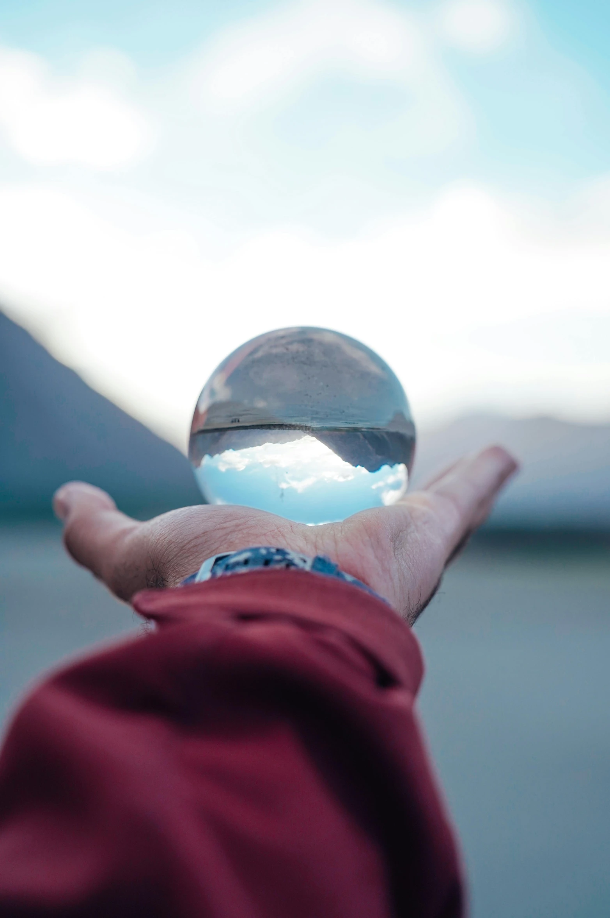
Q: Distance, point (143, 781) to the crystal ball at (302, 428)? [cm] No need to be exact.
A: approx. 14cm
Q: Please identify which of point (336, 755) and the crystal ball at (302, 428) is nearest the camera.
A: point (336, 755)
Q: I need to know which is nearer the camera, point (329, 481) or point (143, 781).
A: point (143, 781)
